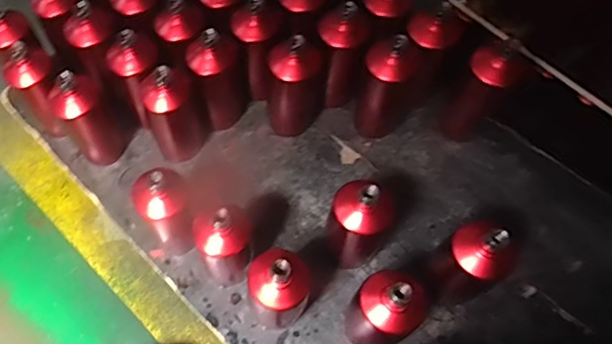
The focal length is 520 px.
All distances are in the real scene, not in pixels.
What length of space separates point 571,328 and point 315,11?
61.4 cm

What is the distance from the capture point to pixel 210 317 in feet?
2.585

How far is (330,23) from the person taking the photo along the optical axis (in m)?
0.853

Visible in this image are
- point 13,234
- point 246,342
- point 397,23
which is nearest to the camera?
point 246,342

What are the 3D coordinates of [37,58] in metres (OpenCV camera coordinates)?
(-0.438, -0.186, 0.798)

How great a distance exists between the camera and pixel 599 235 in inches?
36.12

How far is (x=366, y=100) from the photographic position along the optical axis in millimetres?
900

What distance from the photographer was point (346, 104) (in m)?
0.981

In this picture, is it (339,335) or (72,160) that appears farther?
(72,160)

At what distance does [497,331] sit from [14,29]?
0.899m

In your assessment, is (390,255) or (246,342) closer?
(246,342)

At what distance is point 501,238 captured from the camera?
67.7 cm

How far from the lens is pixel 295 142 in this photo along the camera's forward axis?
954 millimetres

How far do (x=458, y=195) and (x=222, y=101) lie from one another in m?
0.427

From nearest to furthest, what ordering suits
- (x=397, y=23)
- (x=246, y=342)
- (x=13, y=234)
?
(x=246, y=342) → (x=397, y=23) → (x=13, y=234)

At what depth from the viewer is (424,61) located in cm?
88.7

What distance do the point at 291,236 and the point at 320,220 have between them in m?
0.059

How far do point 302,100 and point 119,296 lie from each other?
794mm

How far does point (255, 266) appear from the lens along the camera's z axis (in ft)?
2.190

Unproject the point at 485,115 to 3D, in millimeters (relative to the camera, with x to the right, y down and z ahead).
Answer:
(301, -95, 983)

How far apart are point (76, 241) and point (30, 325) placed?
0.841ft

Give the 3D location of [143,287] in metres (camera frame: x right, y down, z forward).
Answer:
(-0.440, 0.314, 1.343)
